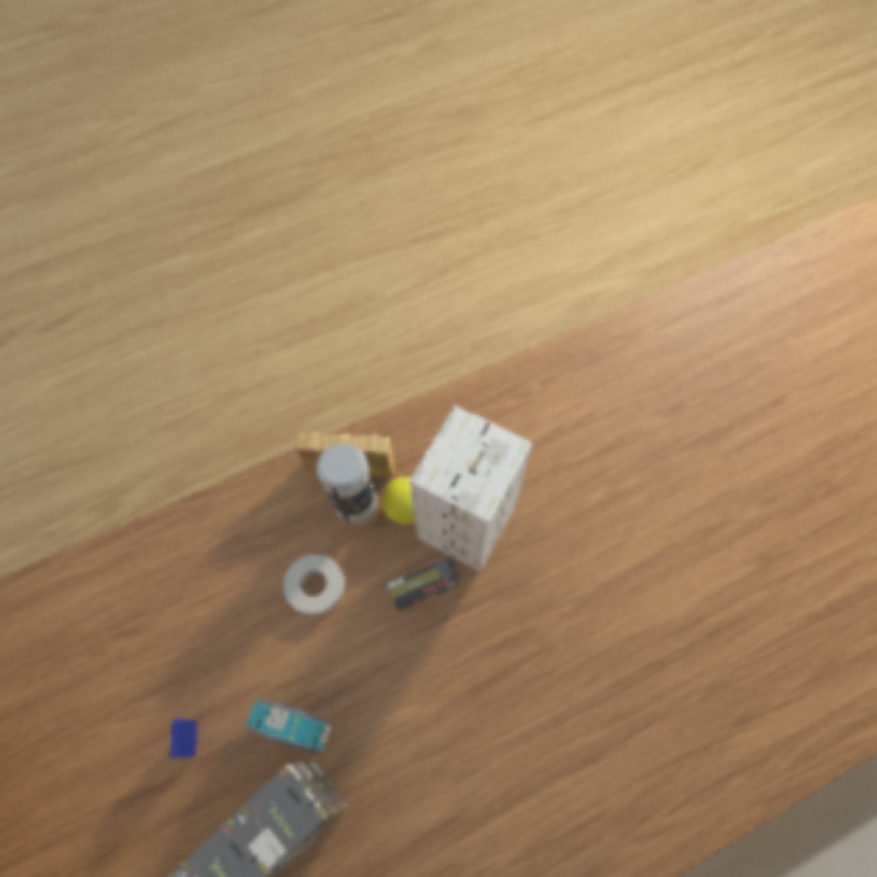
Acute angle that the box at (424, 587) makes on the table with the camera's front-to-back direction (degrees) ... 68 deg
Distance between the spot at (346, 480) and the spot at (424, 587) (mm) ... 157 millimeters
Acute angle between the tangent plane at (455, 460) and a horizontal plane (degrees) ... 0 deg
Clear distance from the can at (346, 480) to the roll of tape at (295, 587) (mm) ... 52 millimeters
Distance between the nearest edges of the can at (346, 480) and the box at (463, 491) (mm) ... 63 millimeters
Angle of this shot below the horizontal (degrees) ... 66 deg
